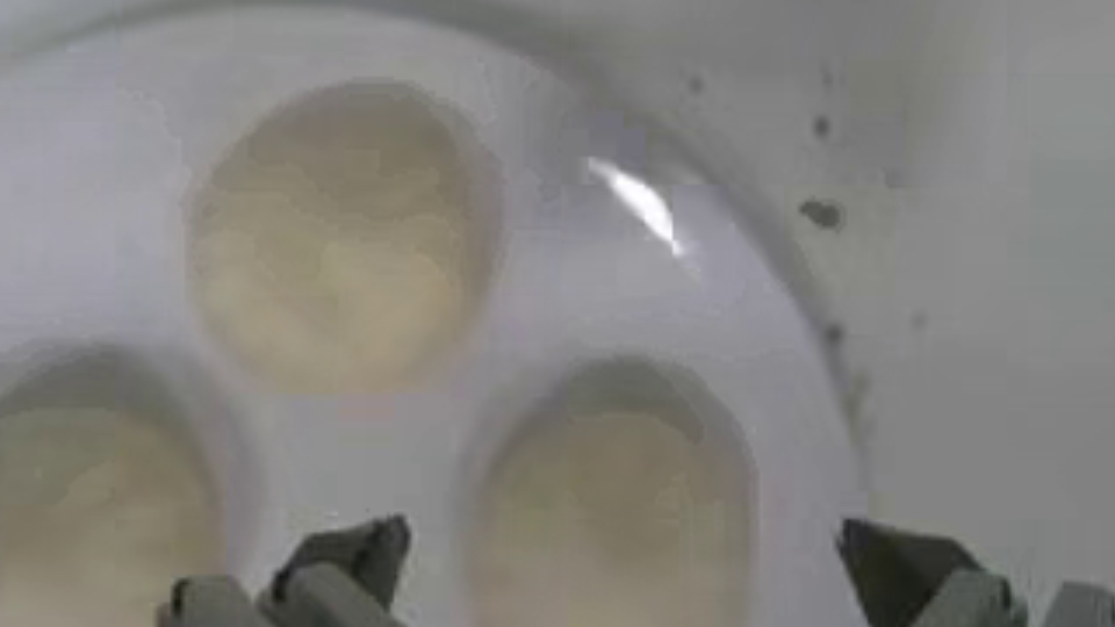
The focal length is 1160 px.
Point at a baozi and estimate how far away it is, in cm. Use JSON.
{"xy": [346, 242], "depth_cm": 32.6}
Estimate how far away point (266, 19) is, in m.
0.319
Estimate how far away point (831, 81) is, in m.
0.375
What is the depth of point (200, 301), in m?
0.317
